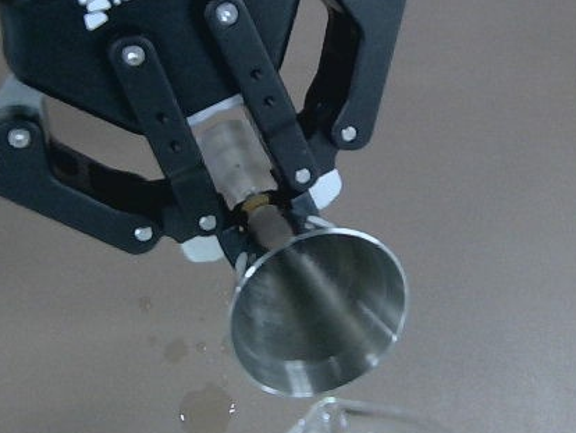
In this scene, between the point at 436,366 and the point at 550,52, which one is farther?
the point at 550,52

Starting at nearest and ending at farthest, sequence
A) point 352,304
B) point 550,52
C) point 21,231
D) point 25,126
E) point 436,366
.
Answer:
point 25,126 < point 352,304 < point 21,231 < point 436,366 < point 550,52

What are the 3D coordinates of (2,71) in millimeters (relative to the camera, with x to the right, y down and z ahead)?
(-154, -78, 347)

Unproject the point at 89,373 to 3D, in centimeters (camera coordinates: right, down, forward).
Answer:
(-10.5, 8.3, 35.0)

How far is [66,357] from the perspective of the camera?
0.348 m

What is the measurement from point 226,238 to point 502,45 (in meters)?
0.287

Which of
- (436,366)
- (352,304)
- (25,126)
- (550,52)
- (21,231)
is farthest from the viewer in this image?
(550,52)

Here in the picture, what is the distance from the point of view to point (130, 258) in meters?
0.357

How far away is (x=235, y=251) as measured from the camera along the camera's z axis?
209 mm

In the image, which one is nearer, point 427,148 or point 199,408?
point 199,408

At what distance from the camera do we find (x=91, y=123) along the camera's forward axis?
0.356 metres

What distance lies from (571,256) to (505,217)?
52mm

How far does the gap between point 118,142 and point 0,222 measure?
2.89 inches

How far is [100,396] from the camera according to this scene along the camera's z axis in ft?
1.151

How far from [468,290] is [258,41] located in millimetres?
271

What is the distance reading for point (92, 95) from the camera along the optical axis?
171 mm

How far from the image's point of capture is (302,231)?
17.0cm

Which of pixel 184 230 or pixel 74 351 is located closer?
pixel 184 230

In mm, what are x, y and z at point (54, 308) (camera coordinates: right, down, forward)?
(-123, 48, 348)

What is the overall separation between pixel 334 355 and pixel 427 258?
222mm

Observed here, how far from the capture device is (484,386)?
397 mm

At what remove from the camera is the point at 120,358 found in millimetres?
354

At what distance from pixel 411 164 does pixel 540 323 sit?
5.14 inches
